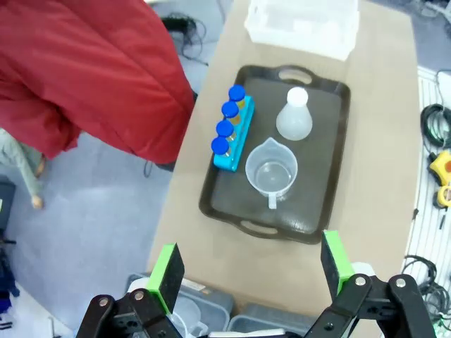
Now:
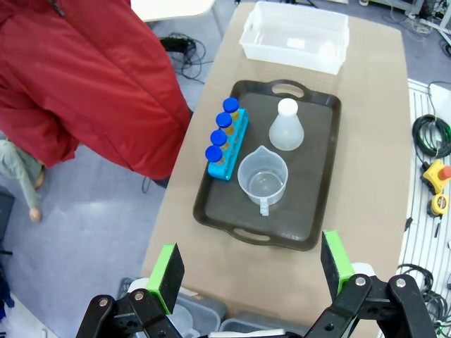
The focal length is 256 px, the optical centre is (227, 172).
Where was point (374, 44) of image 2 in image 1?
[383, 29]
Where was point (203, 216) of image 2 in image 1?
[209, 208]
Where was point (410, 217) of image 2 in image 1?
[416, 209]
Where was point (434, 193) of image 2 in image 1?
[440, 184]
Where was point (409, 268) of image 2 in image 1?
[414, 259]
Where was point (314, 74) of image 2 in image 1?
[322, 60]
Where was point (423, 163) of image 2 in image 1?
[430, 153]
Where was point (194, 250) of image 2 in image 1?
[200, 243]
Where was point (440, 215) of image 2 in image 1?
[446, 207]
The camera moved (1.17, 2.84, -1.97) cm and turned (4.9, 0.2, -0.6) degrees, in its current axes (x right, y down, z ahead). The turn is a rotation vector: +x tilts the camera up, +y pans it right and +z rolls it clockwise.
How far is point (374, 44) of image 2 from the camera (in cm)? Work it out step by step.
In image 1: (383, 29)
Lens distortion: too large to triangulate
Depth: about 64.7 cm
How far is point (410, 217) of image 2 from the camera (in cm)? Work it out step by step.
In image 1: (416, 209)
Lens distortion: too large to triangulate
Depth: about 60.1 cm
